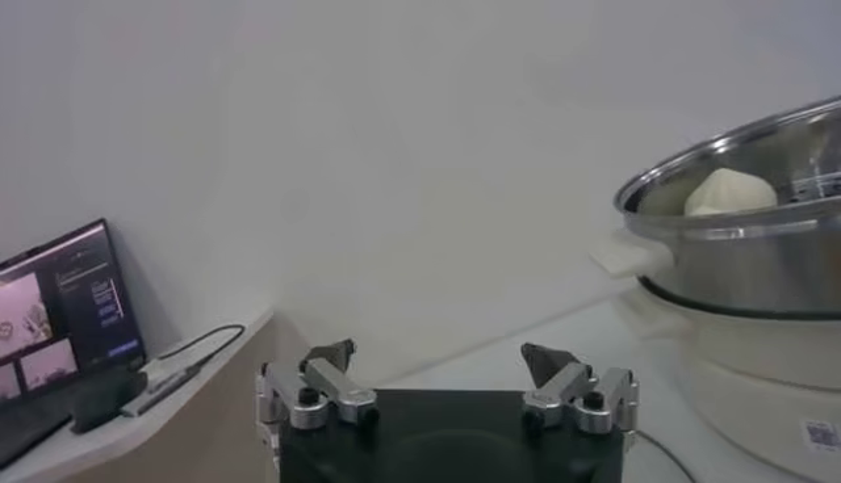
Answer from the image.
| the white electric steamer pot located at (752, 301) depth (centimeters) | 28.1 |
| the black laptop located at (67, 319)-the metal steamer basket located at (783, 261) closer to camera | metal steamer basket |
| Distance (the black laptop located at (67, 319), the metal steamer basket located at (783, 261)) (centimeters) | 93.7 |
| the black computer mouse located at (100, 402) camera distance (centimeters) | 47.8 |
